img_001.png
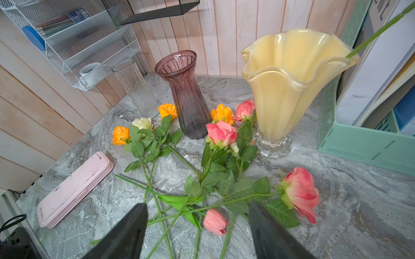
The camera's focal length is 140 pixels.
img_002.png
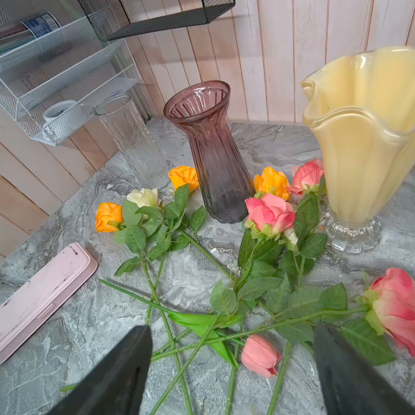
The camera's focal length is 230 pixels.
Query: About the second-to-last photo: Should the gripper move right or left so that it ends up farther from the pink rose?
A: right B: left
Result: B: left
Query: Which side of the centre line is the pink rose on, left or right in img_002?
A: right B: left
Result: A: right
